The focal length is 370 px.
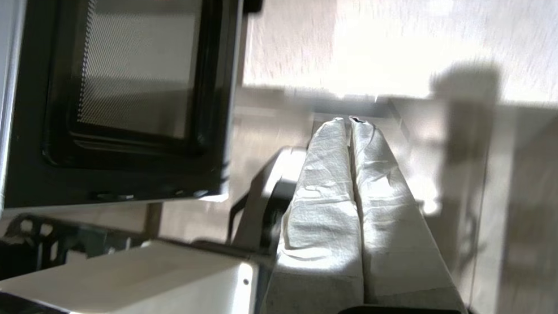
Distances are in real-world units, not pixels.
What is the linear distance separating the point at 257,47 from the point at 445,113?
262mm

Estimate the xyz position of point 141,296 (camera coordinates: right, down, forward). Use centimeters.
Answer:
(-13.3, 13.6, 37.0)

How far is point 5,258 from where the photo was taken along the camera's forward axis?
596mm

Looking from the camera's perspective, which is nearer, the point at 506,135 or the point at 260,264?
the point at 506,135

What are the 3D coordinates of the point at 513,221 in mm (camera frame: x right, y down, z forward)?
(262, 72, 384)

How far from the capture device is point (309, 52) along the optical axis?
472mm

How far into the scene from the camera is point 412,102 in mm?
420

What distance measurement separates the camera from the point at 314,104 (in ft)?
1.565

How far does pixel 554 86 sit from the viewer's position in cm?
35.4

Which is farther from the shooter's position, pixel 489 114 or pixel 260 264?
pixel 260 264

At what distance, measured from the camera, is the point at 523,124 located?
0.373 meters

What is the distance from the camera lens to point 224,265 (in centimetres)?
50.6

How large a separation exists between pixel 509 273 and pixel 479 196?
0.092 m

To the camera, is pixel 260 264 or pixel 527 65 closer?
pixel 527 65

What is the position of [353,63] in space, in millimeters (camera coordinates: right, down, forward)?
(93, -117, 448)

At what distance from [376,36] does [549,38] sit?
0.185 metres

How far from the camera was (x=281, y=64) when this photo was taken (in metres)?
0.490

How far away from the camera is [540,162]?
1.206ft

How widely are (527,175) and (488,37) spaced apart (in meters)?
0.159

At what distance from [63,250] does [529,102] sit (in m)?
0.713

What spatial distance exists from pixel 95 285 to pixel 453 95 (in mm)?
433
